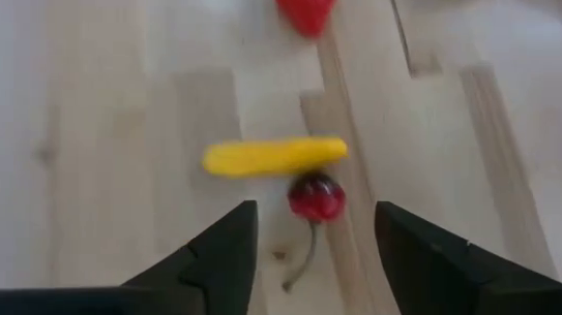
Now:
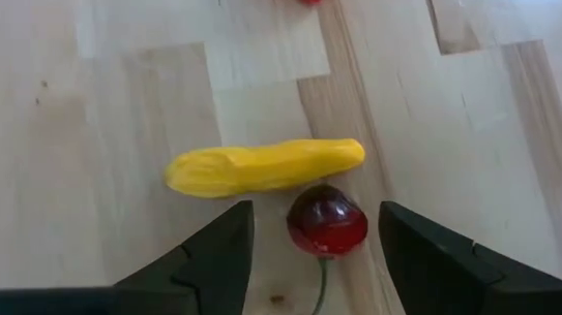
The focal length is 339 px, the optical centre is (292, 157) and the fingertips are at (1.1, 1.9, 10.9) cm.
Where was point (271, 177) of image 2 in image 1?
[277, 164]
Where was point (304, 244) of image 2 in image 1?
[300, 212]
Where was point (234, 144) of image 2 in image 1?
[252, 141]
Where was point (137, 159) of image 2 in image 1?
[183, 151]
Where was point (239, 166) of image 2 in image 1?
[255, 156]
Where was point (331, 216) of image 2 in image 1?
[320, 191]
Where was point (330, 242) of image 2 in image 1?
[318, 210]
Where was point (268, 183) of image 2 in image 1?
[275, 168]
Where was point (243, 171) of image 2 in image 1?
[258, 160]
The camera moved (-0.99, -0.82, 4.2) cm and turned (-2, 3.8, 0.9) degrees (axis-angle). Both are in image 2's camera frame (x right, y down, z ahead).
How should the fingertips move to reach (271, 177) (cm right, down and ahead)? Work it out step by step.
Same point in image 1: (277, 164)
Lens distortion: small
With the camera's turn undone = (277, 164) rotated by (2, -3.8, -0.9) degrees = (254, 153)
Parallax in y = 153 - 177 = -24 px
Pixels from centre = 153 - 157 = -4 px
Depth = (focal length * move down - pixels from centre * move ahead) / parallax = (339 * (-0.82) - (-4) * 4.2) / (-24) = (-277.98 - (-16.8)) / (-24) = -261.18 / (-24) = 10.9 cm
Right of the camera = (x - centre x) * depth / focal length = (271 - 292) * 10.9 / 339 = -0.7 cm
Down from the camera = (y - centre y) * depth / focal length = (177 - 157) * 10.9 / 339 = 0.6 cm
From the fingertips = (right, down, depth) - fingertips = (-0.7, 0.6, 10.9) - (1.1, 1.9, 10.9) = (-1.8, -1.3, 0.0) cm
If I closed now, would that point be between the fingertips? maybe
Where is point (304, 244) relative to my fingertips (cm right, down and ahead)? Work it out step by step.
Same point in image 1: (300, 212)
Lens distortion: small
With the camera's turn undone = (300, 212) rotated by (2, -3.8, -0.9) degrees = (278, 200)
Parallax in y = 200 - 244 = -44 px
Pixels from centre = 200 - 157 = 43 px
Depth = (focal length * move down - pixels from centre * move ahead) / parallax = (339 * (-0.82) - 43 * 4.2) / (-44) = (-277.98 - 180.6) / (-44) = -458.58 / (-44) = 10.4 cm
Right of the camera = (x - centre x) * depth / focal length = (304 - 292) * 10.4 / 339 = 0.4 cm
Down from the camera = (y - centre y) * depth / focal length = (244 - 157) * 10.4 / 339 = 2.7 cm
From the fingertips = (right, down, depth) - fingertips = (0.4, 2.7, 10.4) - (1.1, 1.9, 10.9) = (-0.7, 0.8, -0.5) cm
If I closed now, would that point be between the fingertips? yes
